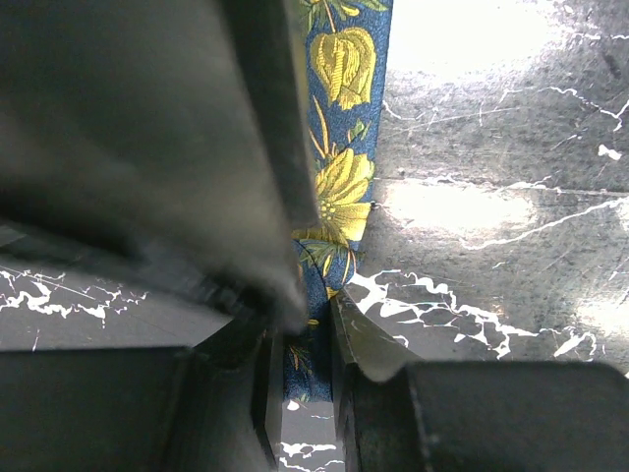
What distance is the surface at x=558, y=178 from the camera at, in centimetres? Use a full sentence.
In this image, the depth of the surface at x=558, y=178 is roughly 13.3 cm.
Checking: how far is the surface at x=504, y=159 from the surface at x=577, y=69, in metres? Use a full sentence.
The 3D distance between the surface at x=504, y=159 and the surface at x=577, y=69 comes to 0.033 m.
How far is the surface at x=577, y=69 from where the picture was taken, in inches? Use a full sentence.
In camera coordinates, the surface at x=577, y=69 has a depth of 4.7 in.
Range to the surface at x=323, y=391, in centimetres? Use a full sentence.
Looking through the camera, the surface at x=323, y=391 is about 14.0 cm away.
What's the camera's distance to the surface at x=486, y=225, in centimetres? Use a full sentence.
The camera is separated from the surface at x=486, y=225 by 14.1 cm.
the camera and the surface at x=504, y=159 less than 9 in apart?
yes
